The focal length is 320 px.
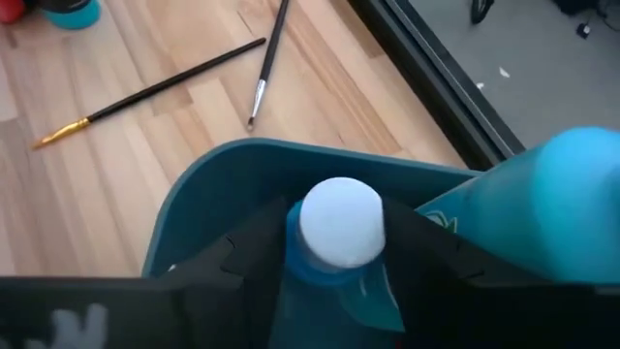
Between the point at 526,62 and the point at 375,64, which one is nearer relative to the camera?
the point at 375,64

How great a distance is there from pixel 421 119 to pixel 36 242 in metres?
0.253

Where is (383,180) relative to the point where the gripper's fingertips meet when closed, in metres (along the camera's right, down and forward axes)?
(0.022, -0.017, 0.025)

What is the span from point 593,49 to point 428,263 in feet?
7.379

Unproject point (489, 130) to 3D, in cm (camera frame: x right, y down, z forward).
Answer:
(12.8, -3.2, 21.9)

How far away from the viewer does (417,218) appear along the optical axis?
0.085 metres

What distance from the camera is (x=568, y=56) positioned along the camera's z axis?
1578mm

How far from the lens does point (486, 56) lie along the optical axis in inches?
58.20

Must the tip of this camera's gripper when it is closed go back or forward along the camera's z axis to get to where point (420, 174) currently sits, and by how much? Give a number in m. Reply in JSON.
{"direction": "forward", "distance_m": 0.019}

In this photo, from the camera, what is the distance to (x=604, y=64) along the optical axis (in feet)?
5.249

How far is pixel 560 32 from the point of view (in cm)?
163.6

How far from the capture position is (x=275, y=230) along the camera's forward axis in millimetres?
83

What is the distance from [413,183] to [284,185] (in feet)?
0.182

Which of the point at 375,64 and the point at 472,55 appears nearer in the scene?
the point at 375,64

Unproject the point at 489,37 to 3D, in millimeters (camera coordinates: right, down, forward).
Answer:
(898, -684, 1529)

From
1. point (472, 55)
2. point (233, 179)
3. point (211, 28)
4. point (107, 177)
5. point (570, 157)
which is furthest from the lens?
point (472, 55)

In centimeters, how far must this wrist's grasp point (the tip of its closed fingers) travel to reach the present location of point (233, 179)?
4.8

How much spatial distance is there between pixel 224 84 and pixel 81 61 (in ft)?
0.305

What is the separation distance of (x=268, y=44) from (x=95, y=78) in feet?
0.390

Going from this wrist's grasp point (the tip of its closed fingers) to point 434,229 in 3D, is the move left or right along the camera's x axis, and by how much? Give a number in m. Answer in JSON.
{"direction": "right", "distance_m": 0.021}

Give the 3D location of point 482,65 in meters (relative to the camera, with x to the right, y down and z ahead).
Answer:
(0.820, -0.517, 1.453)

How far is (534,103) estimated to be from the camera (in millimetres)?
1423

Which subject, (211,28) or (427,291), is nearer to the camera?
(427,291)

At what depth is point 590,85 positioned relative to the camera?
1527 millimetres

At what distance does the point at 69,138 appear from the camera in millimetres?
186

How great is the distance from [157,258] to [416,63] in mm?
218

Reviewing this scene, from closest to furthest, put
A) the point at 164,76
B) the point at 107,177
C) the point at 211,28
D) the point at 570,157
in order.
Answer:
the point at 570,157 < the point at 107,177 < the point at 164,76 < the point at 211,28
